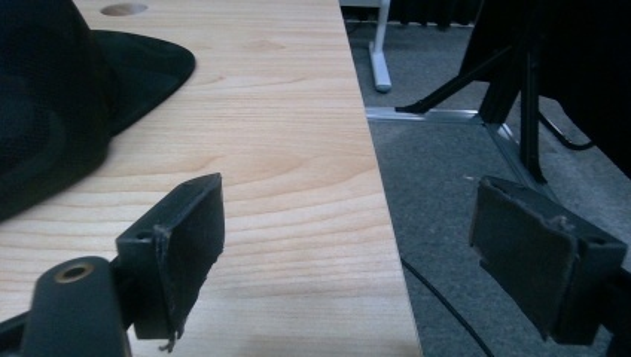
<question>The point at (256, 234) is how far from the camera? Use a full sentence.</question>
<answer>Relative to the camera, the point at (256, 234) sits at a depth of 0.149 m.</answer>
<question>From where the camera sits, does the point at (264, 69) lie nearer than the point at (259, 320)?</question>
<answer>no</answer>
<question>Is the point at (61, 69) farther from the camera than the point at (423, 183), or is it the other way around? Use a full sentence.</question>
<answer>In this photo, of the point at (61, 69) and the point at (423, 183), the more distant one is the point at (423, 183).</answer>
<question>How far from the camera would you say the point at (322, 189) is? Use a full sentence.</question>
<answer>The point at (322, 189) sits 0.171 m from the camera.</answer>
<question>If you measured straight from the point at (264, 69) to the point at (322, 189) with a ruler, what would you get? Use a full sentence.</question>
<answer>The segment joining the point at (264, 69) and the point at (322, 189) has a length of 0.146 m.</answer>
